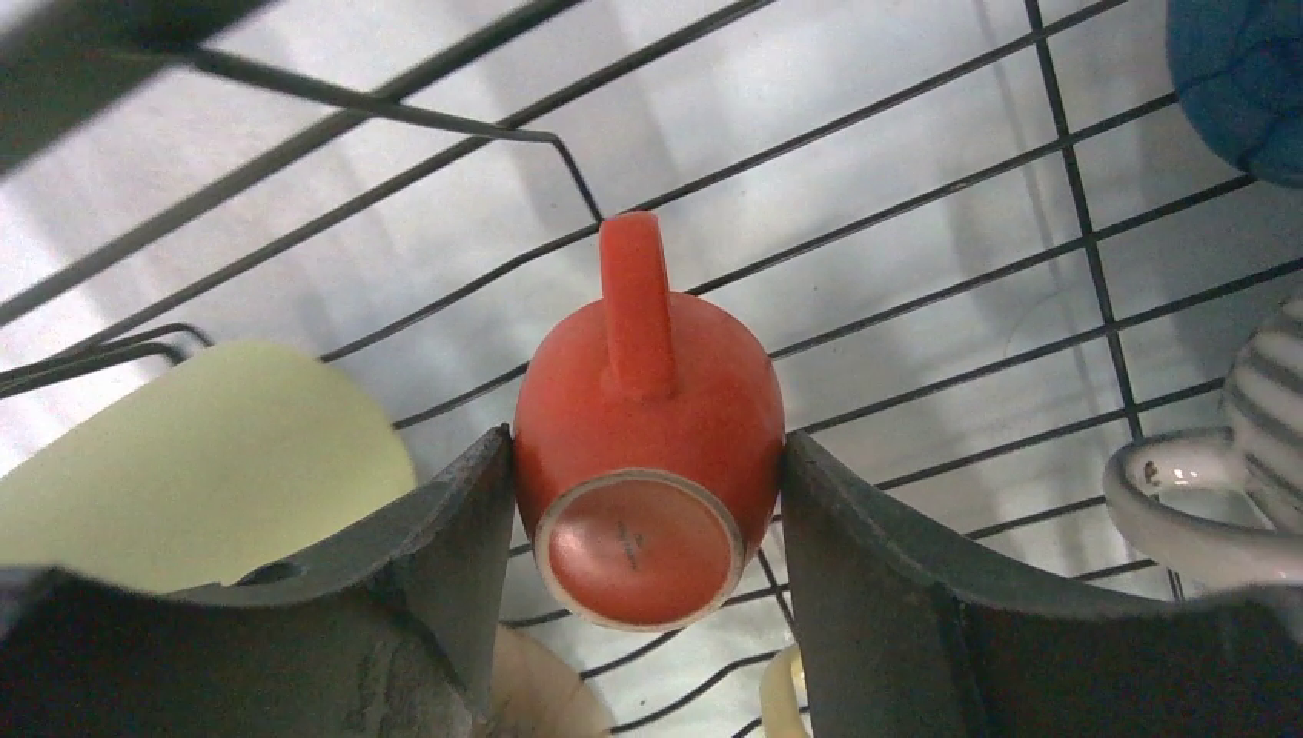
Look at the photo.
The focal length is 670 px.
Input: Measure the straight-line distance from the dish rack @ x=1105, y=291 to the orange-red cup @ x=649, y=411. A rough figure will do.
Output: Approximately 149 mm.
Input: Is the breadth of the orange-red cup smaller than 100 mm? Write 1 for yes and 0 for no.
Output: 1
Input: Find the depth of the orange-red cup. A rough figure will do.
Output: Approximately 122 mm.
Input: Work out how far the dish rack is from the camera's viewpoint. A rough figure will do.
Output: Approximately 188 mm.
